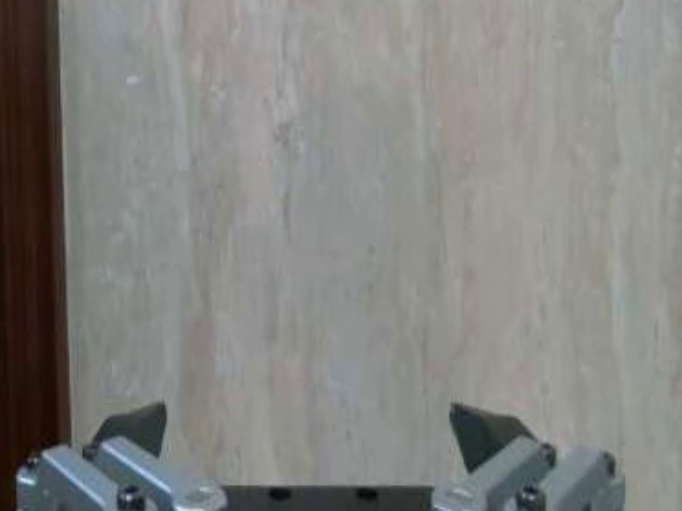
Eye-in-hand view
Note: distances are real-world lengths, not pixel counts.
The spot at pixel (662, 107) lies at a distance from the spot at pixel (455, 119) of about 13.7 cm.
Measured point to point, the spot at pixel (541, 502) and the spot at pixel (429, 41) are 29.8 cm apart.
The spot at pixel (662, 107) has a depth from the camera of 41.3 cm.
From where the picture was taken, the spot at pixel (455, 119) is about 40.3 cm away.
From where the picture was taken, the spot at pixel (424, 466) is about 41.4 cm away.
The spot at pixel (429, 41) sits 39.9 cm from the camera.
